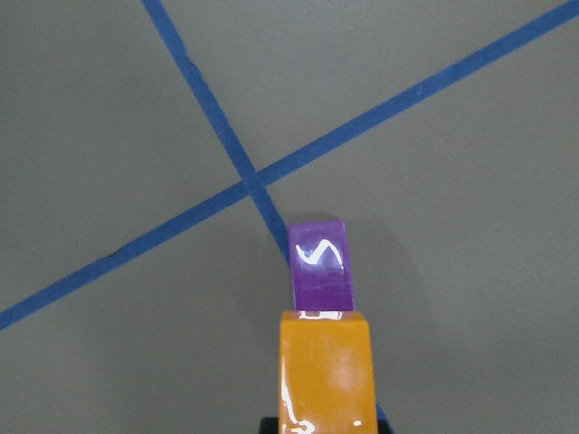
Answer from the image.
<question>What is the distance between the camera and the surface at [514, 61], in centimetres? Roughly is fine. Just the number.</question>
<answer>24</answer>
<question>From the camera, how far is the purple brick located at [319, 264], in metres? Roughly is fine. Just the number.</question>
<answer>0.22</answer>
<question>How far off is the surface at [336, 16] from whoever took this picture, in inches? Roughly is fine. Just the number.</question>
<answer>10</answer>
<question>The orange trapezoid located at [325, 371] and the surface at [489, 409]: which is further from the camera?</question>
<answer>surface at [489, 409]</answer>
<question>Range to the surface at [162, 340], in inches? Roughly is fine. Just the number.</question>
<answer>10</answer>
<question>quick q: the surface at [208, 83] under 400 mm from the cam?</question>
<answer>yes</answer>
